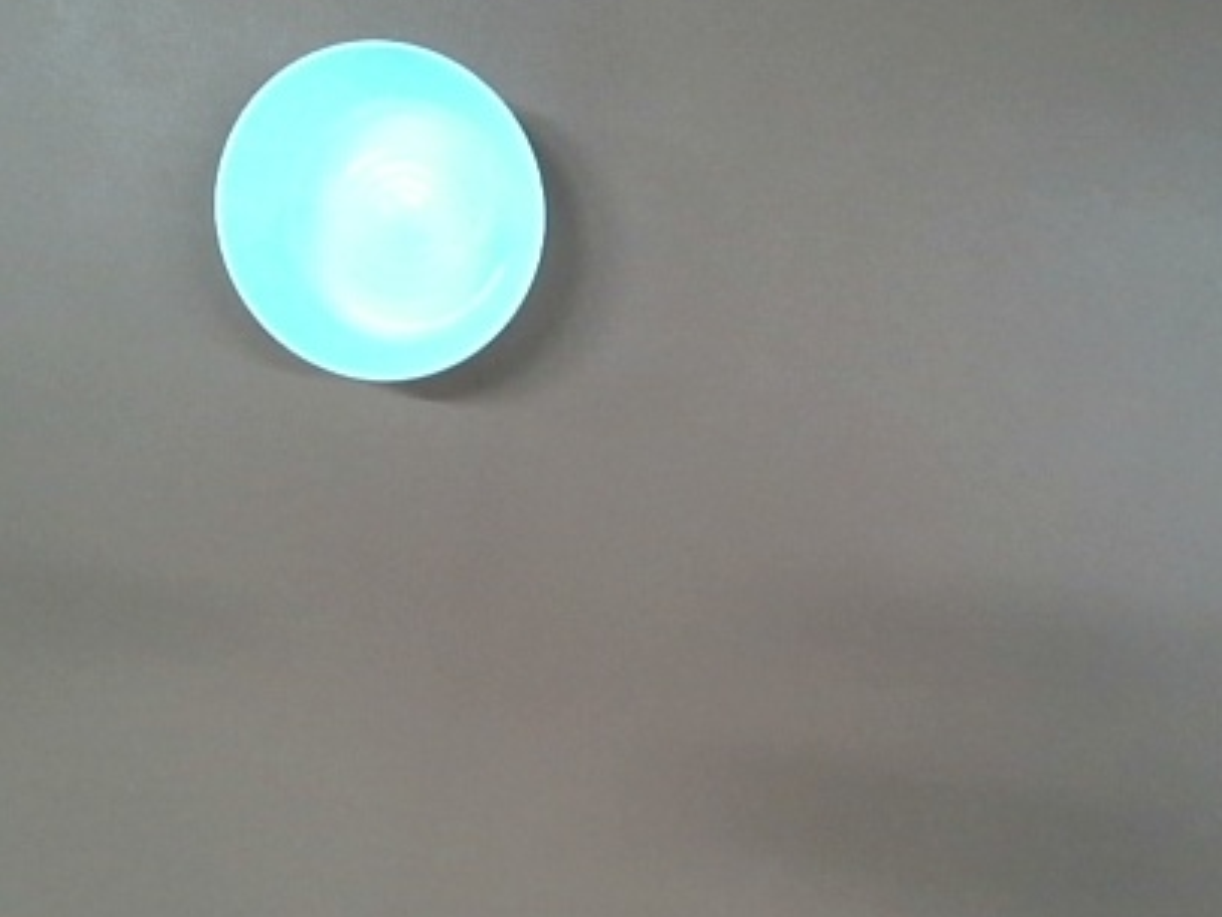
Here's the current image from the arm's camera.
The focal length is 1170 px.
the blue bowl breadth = 12 centimetres
